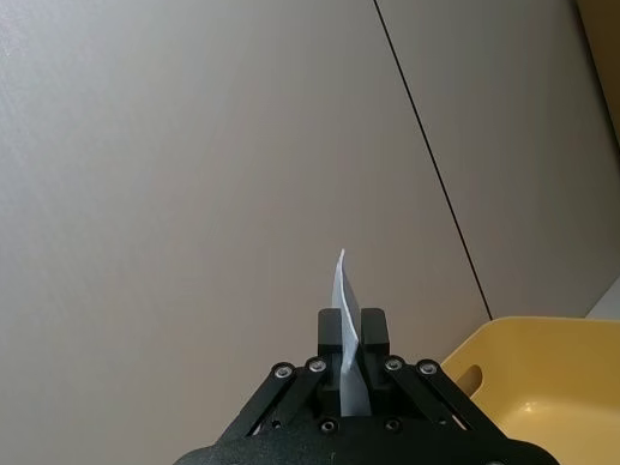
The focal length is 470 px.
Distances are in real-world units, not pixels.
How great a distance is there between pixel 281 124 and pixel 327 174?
6.9 centimetres

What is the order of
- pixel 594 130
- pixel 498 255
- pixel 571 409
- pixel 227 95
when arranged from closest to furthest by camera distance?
1. pixel 227 95
2. pixel 571 409
3. pixel 498 255
4. pixel 594 130

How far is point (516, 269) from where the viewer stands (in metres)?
0.634

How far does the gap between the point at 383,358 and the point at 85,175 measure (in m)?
0.293

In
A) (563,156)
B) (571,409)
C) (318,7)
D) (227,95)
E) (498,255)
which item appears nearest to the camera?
(227,95)

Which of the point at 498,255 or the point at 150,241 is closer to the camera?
the point at 150,241

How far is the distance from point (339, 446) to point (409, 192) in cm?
43.5

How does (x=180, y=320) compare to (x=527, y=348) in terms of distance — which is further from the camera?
(x=527, y=348)

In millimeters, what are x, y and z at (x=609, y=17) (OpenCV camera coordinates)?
(482, -347, 726)

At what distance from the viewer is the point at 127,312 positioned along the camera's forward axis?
0.371 meters

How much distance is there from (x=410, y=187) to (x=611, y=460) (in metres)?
0.349

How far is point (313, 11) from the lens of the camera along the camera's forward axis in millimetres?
488

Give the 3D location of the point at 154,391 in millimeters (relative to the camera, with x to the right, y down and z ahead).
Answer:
(-122, 124, 375)

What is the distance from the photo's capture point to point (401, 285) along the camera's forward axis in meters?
0.520

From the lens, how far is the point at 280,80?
1.509ft

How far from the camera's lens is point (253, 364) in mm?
420

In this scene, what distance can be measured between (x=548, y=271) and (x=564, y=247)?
0.060 m

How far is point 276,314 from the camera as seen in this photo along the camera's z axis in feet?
1.433

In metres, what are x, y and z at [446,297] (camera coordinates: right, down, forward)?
(0.164, 0.078, 0.556)

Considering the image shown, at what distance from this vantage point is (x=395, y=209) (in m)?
0.525

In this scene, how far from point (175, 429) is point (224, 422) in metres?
0.041

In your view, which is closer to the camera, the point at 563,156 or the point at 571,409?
the point at 571,409

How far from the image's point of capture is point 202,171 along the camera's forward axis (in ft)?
1.350
